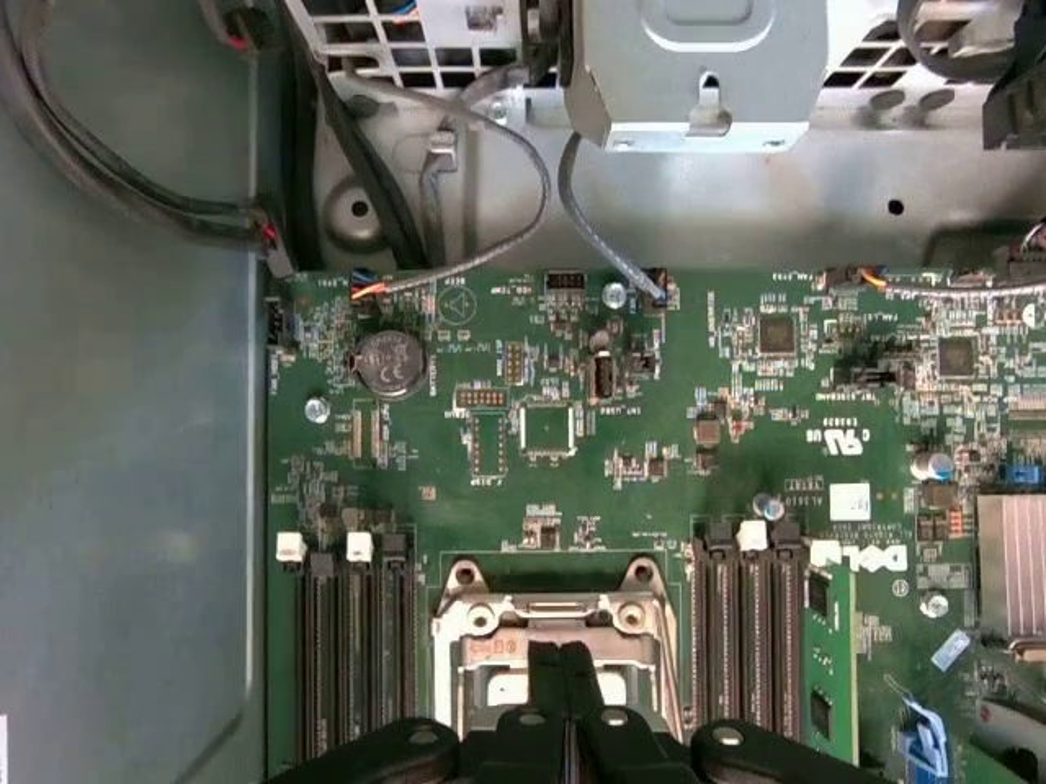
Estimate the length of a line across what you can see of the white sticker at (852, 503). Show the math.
True size ≈ 1.3 cm
Endpoints: (829, 503), (870, 503)
Size in the image = 870 - 829 = 41 px
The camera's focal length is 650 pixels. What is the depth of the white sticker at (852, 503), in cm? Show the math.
Distance from the camera = focal length · true size / size in the image = 650 · 1.3 / 41 = 20.6 cm
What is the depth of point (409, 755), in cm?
9.5
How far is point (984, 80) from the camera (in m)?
0.181
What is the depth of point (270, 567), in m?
0.202
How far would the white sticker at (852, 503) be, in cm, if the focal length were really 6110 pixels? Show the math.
Distance from the camera = focal length · true size / size in the image = 6110 · 1.3 / 41 = 193.7 cm
